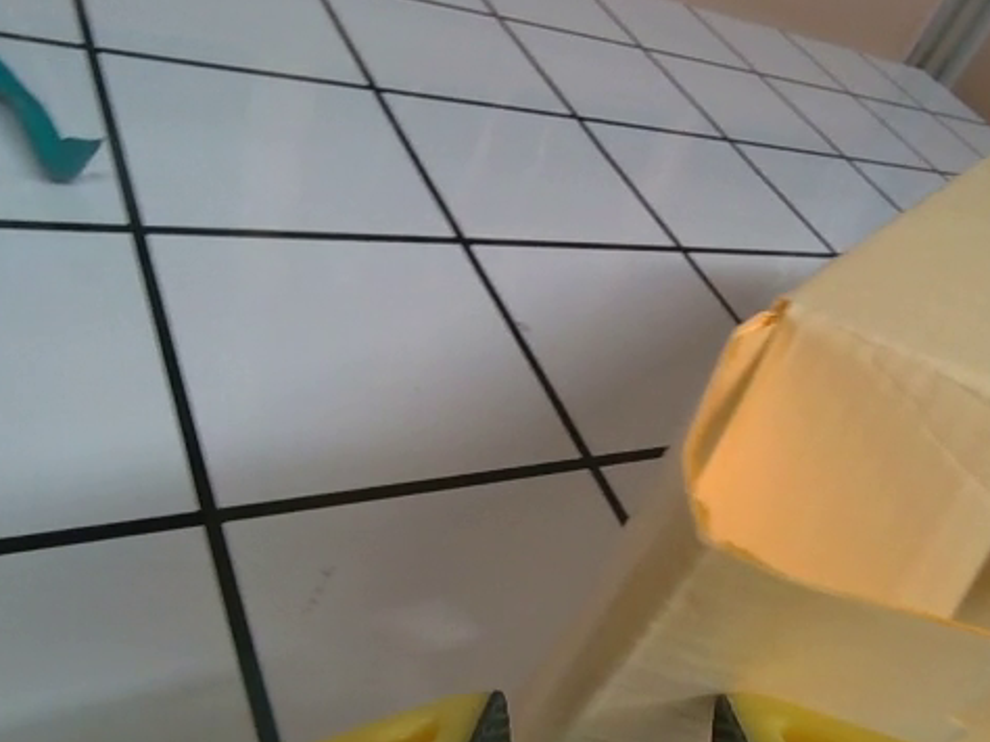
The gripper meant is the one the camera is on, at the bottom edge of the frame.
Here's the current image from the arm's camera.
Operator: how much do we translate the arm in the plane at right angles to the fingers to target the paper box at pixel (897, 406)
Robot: 3.5 cm to the right / 3.0 cm up
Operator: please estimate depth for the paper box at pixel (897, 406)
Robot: 10.0 cm
